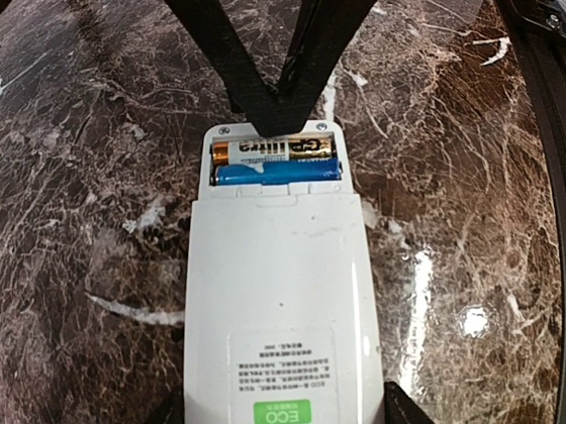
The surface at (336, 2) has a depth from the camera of 73 mm.
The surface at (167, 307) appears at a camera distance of 109 mm.
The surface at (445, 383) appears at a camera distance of 96 mm.
